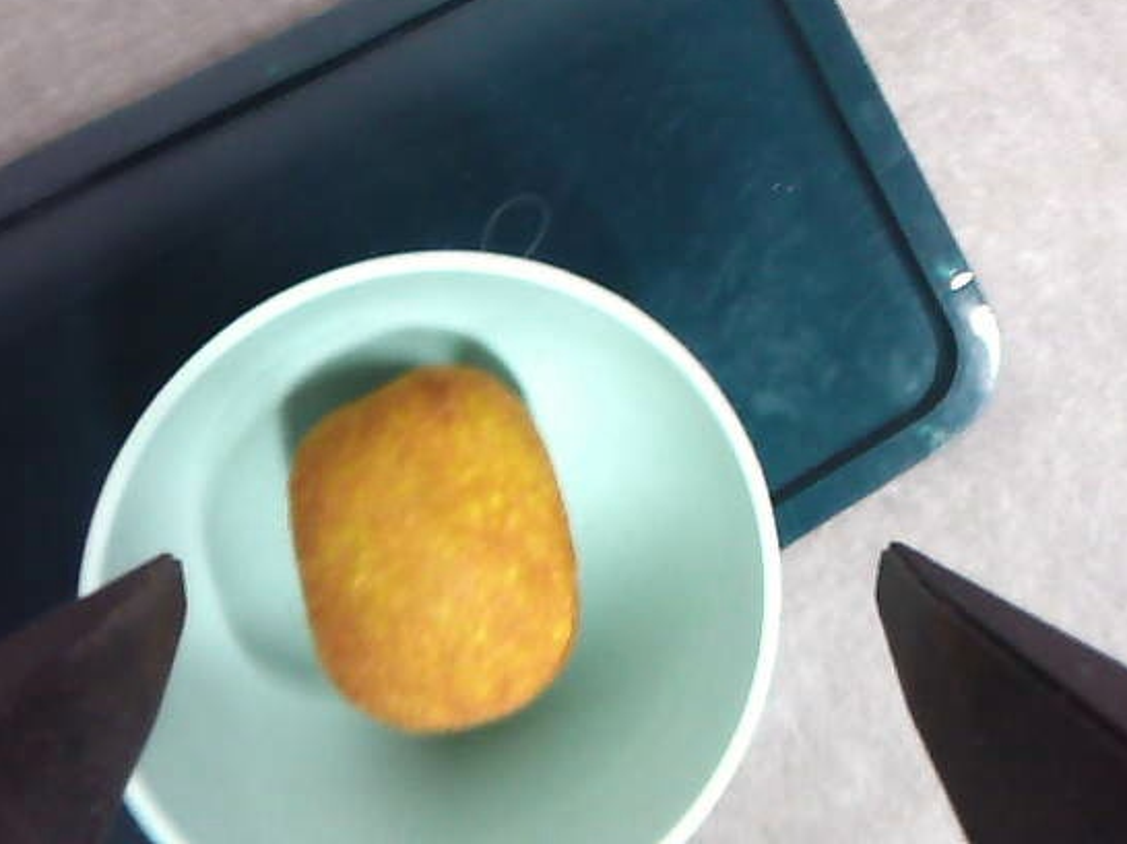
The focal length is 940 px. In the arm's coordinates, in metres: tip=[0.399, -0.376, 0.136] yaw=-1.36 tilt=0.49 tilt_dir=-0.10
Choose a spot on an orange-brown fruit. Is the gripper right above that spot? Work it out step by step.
Orange-brown fruit: at (430, 529)
Going straight down, the gripper lands at: (494, 536)
Error right in the image ≈ -0.012 m
Error up in the image ≈ 0.002 m
Image right, in the arm's axes = (cos(yaw), sin(yaw)) = (cos(-1.36), sin(-1.36)) = (0.209, -0.978)
Image up, in the arm's axes = (-sin(yaw), cos(yaw)) = (0.978, 0.209)
Move = error right · image right + error up · image up = -0.012 · (0.209, -0.978) + 0.002 · (0.978, 0.209) = (-0.001, 0.012) m
Goal = tip + move = (0.399, -0.376) + (-0.001, 0.012) = (0.398, -0.364) m
Distance to move = √((-0.001)² + 0.012²) = 0.012 m
Lined up (within 0.02 m)? 0.012 < 0.02, so yes
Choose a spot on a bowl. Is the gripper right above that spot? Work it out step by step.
Bowl: at (624, 756)
Going straight down, the gripper lands at: (494, 536)
Error right in the image ≈ 0.028 m
Error up in the image ≈ -0.045 m
Image right, in the arm's axes = (cos(yaw), sin(yaw)) = (cos(-1.36), sin(-1.36)) = (0.209, -0.978)
Image up, in the arm's axes = (-sin(yaw), cos(yaw)) = (0.978, 0.209)
Move = error right · image right + error up · image up = 0.028 · (0.209, -0.978) + (-0.045) · (0.978, 0.209) = (-0.038, -0.037) m
Goal = tip + move = (0.399, -0.376) + (-0.038, -0.037) = (0.361, -0.413) m
Distance to move = √((-0.038)² + (-0.037)²) = 0.053 m
Lined up (within 0.02 m)? 0.053 ≥ 0.02, so no
